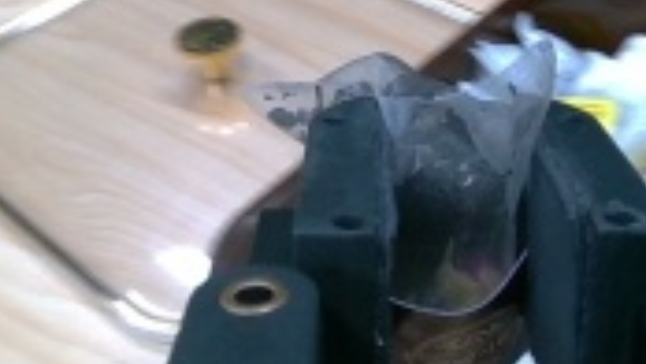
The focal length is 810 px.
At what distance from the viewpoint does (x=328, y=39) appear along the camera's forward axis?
441mm

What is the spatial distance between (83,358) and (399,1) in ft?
0.857

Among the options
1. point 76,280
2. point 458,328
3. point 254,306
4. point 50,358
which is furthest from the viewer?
point 76,280

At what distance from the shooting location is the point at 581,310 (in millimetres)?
76

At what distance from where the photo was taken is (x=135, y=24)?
1.523 ft

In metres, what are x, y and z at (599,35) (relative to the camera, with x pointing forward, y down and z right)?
(0.369, -0.069, 0.131)

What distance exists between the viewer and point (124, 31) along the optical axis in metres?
0.459

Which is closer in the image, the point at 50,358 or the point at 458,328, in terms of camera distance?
the point at 458,328

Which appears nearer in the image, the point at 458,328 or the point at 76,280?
the point at 458,328

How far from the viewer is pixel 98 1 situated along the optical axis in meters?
0.481

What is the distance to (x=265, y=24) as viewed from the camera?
1.497ft

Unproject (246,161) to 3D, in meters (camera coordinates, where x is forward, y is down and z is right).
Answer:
(0.379, -0.010, -0.035)

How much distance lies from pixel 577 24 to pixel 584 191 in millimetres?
317

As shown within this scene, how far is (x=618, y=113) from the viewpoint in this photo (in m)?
0.311

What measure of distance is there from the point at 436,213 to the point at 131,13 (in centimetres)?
41.2

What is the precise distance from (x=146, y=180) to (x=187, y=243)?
0.146ft

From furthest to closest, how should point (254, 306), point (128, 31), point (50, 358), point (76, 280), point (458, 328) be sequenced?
point (128, 31) > point (76, 280) > point (50, 358) > point (458, 328) > point (254, 306)

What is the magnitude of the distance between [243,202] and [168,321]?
0.216ft

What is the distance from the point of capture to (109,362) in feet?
1.021

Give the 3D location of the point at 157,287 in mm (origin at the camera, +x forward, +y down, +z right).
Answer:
(332, 41, -65)

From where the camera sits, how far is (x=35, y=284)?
338 millimetres
